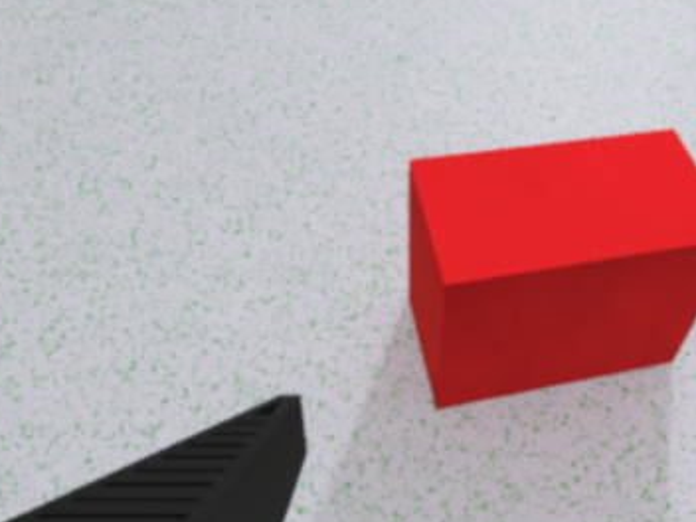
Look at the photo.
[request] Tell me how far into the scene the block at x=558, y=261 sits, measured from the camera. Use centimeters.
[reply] 17.9 cm
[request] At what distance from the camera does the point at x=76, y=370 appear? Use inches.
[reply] 9.8 in
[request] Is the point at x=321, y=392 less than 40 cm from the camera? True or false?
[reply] True
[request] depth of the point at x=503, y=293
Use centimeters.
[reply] 18.4 cm
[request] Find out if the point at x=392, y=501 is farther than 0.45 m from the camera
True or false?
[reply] False
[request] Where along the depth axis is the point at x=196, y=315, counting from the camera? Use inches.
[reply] 10.2 in
